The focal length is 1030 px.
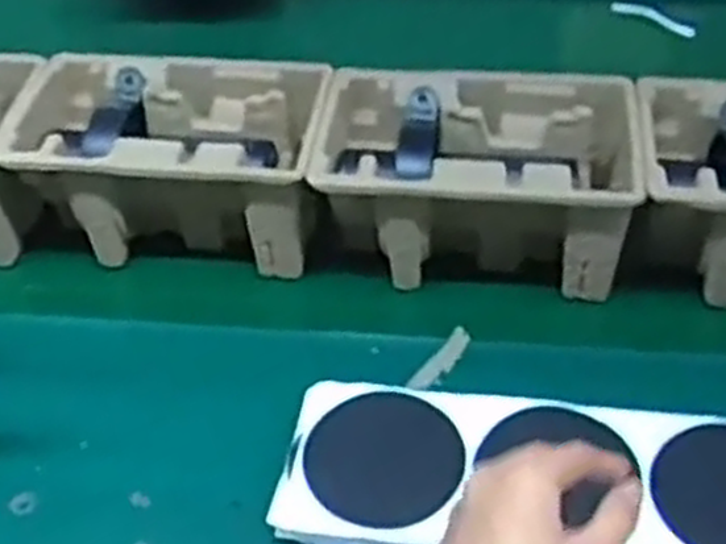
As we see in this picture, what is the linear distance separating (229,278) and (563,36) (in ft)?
1.918

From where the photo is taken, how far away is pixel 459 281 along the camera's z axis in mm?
797

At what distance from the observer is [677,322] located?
0.763m

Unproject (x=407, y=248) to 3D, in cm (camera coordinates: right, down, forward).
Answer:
(3.2, -1.7, 73.4)

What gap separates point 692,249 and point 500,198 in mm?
143

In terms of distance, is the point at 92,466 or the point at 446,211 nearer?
the point at 92,466

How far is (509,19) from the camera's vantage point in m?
1.198

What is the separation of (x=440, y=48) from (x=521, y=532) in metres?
0.912

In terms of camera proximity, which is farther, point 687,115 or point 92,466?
point 687,115

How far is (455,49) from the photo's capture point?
1.240m

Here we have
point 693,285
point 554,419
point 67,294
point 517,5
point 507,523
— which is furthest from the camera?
point 517,5

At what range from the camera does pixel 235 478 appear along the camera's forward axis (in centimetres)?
63.1

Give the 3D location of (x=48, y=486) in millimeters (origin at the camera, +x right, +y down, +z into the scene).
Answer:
(-194, 133, 641)

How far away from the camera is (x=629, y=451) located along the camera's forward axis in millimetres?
605

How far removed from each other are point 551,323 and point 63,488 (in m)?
0.365

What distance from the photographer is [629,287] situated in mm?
747

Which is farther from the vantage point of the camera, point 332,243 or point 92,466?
point 332,243

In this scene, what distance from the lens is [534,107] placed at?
0.763m

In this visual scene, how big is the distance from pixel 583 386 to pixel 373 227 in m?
0.187

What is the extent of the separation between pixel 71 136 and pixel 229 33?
0.543 metres

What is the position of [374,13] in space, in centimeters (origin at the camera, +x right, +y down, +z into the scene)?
(1.5, -31.6, 126.0)

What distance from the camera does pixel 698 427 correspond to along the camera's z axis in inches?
23.52

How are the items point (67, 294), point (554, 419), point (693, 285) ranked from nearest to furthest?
point (554, 419), point (693, 285), point (67, 294)
